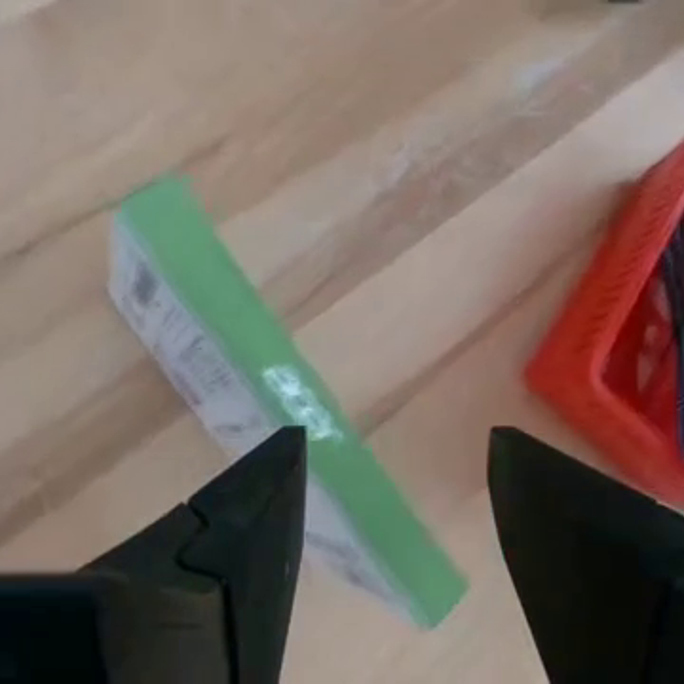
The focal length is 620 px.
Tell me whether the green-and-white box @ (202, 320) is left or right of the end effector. Confirmed: left.
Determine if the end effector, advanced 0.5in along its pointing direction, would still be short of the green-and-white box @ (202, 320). yes
